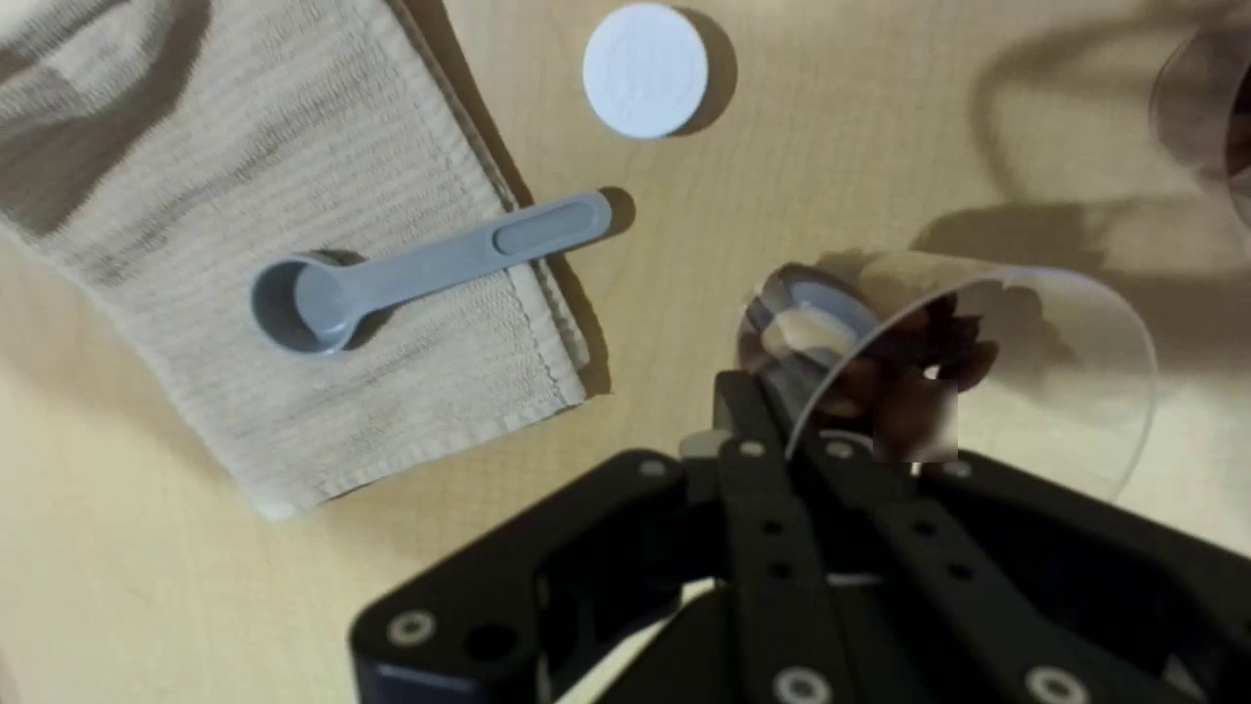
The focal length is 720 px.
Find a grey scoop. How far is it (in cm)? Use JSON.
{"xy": [430, 269], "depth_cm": 28.0}
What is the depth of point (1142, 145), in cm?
25.7
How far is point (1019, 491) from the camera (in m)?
0.114
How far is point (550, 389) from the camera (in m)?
0.300
